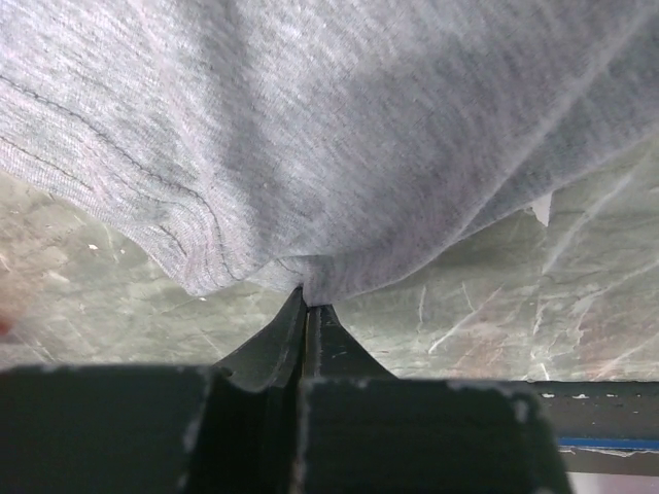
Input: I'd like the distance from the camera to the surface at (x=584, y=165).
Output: about 9.1 cm
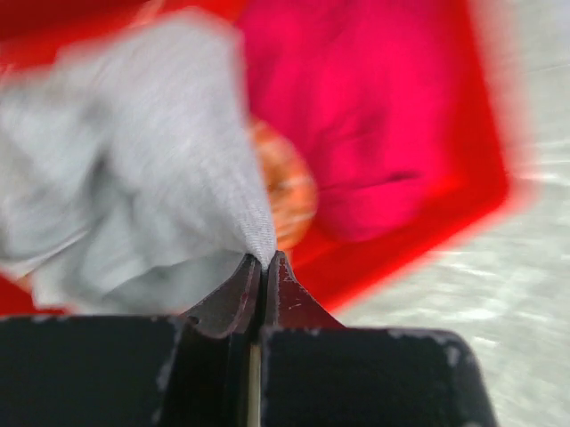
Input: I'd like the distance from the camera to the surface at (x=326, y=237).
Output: about 35.8 cm
